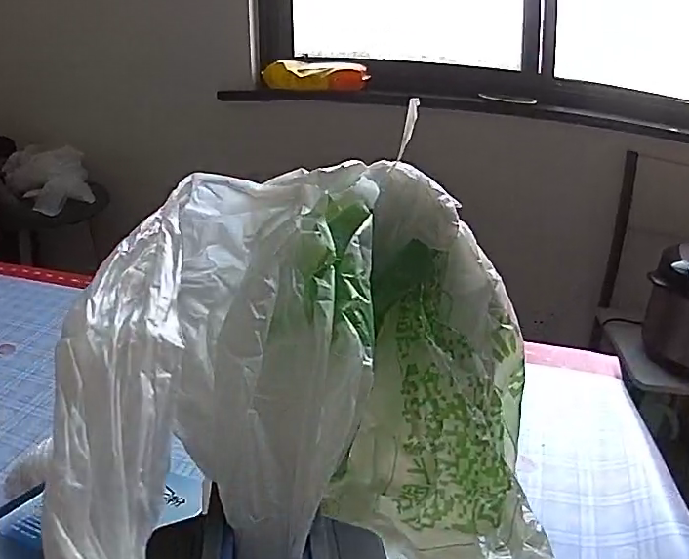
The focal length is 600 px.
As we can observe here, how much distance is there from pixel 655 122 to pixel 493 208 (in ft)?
1.83

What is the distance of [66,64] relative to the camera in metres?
1.44

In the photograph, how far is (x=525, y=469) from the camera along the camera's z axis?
1.720ft

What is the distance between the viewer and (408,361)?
13.5 centimetres

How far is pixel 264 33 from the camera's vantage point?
4.851 ft

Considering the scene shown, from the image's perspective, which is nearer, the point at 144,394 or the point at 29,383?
the point at 144,394

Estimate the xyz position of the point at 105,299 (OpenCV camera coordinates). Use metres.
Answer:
(-0.039, 0.003, 0.094)

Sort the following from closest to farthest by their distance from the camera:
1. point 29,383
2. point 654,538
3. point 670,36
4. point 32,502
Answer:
point 32,502 < point 654,538 < point 29,383 < point 670,36

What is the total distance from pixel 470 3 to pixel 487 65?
0.565ft

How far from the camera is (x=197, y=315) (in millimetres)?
98

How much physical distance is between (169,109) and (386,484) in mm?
1501

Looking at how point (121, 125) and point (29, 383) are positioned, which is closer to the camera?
point (29, 383)

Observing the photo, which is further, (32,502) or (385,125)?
(385,125)

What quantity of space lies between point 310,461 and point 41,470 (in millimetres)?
416

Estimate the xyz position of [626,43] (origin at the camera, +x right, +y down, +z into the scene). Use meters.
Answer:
(0.789, -0.648, 1.436)

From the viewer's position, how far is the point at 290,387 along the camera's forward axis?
3.66 inches

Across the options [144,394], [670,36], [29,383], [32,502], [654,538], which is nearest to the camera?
[144,394]

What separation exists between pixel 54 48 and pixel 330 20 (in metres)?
0.75

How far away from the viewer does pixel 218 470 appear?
90mm

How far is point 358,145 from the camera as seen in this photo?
57.89 inches

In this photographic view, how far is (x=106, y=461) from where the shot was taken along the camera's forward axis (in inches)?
2.99

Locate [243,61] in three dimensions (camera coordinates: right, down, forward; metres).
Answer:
(-0.237, -0.544, 1.416)

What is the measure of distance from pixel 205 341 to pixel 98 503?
3.3cm
